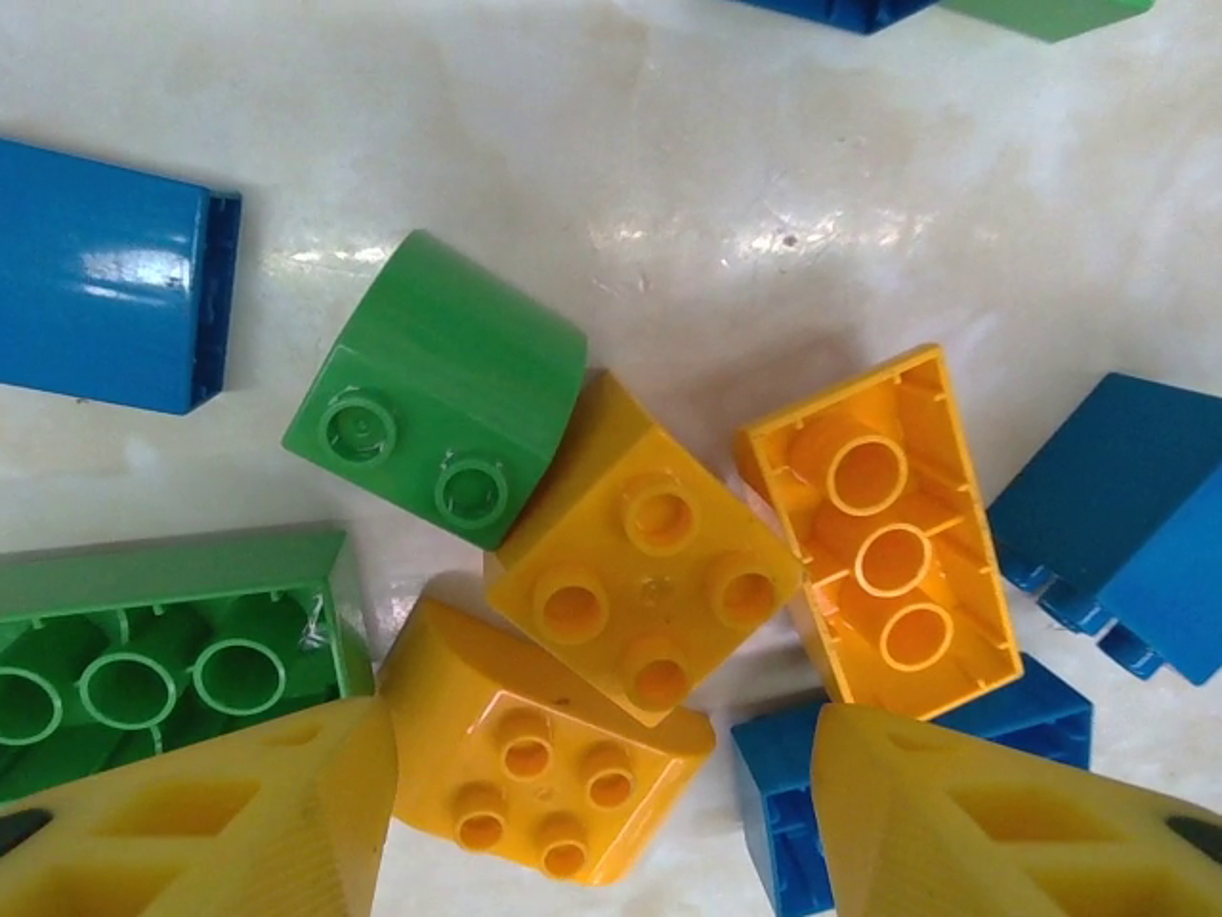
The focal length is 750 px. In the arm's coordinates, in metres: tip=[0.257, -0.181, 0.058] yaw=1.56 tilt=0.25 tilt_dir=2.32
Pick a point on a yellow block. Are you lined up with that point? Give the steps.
Yellow block: pixel (524, 768)
Going straight down, the gripper lands at: (594, 703)
Gap right in the picture ~ -0.009 m
Gap up in the picture ~ -0.024 m
Picture right, in the arm's axes = (cos(yaw), sin(yaw)) = (cos(1.56), sin(1.56)) = (0.011, 1.000)
Picture up, in the arm's axes = (-sin(yaw), cos(yaw)) = (-1.000, 0.011)
Move = gap right * picture right + gap up * picture up = -0.009 * (0.011, 1.000) + (-0.024) * (-1.000, 0.011) = (0.024, -0.009) m
New position = tip + move = (0.257, -0.181) + (0.024, -0.009) = (0.281, -0.190) m
Distance to move = sqrt(0.024**2 + (-0.009)**2) = 0.026 m
Lined up (within 0.02 m)? 0.026 >= 0.02, so no
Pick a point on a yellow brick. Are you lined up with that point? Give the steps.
Yellow brick: pixel (634, 568)
Going straight down, the gripper lands at: (594, 703)
Gap right in the picture ~ 0.006 m
Gap up in the picture ~ 0.019 m
Picture right, in the arm's axes = (cos(yaw), sin(yaw)) = (cos(1.56), sin(1.56)) = (0.011, 1.000)
Picture up, in the arm's axes = (-sin(yaw), cos(yaw)) = (-1.000, 0.011)
Move = gap right * picture right + gap up * picture up = 0.006 * (0.011, 1.000) + 0.019 * (-1.000, 0.011) = (-0.019, 0.006) m
New position = tip + move = (0.257, -0.181) + (-0.019, 0.006) = (0.238, -0.175) m
Distance to move = sqrt((-0.019)**2 + 0.006**2) = 0.01992 m
Lined up (within 0.02 m)? 0.01992 < 0.02, so yes
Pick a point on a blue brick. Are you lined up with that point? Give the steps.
Blue brick: pixel (1110, 520)
Going straight down, the gripper lands at: (594, 703)
Gap right in the picture ~ 0.090 m
Gap up in the picture ~ 0.016 m
Picture right, in the arm's axes = (cos(yaw), sin(yaw)) = (cos(1.56), sin(1.56)) = (0.011, 1.000)
Picture up, in the arm's axes = (-sin(yaw), cos(yaw)) = (-1.000, 0.011)
Move = gap right * picture right + gap up * picture up = 0.090 * (0.011, 1.000) + 0.016 * (-1.000, 0.011) = (-0.015, 0.090) m
New position = tip + move = (0.257, -0.181) + (-0.015, 0.090) = (0.242, -0.091) m
Distance to move = sqrt((-0.015)**2 + 0.090**2) = 0.091 m
Lined up (within 0.02 m)? 0.091 >= 0.02, so no
